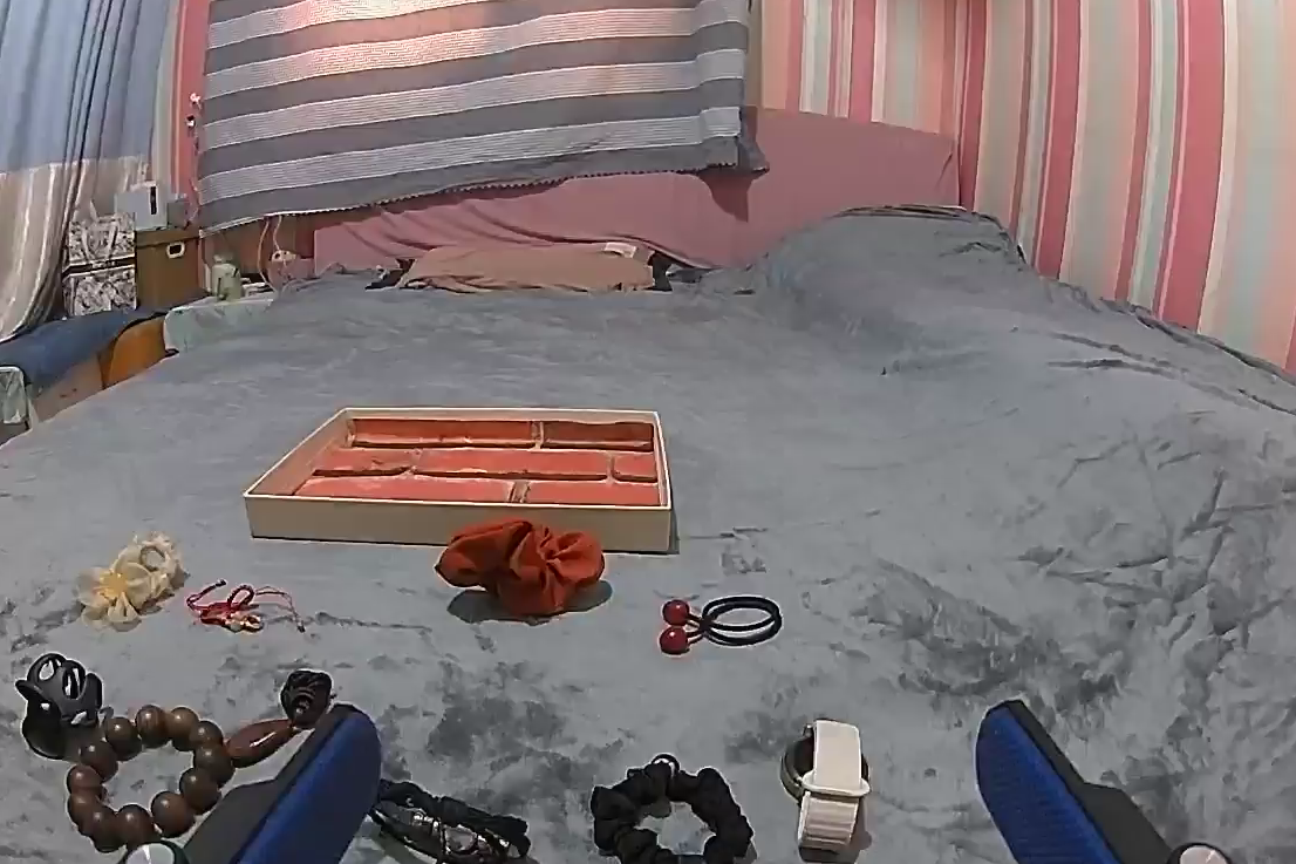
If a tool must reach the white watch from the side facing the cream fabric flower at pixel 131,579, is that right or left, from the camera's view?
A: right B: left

B

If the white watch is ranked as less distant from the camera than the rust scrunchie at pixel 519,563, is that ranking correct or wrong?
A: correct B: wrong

A

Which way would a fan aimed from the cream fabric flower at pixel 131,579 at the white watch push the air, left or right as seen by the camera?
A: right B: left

A

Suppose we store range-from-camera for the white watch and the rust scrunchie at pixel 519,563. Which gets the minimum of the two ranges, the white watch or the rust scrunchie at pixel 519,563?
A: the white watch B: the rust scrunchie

A

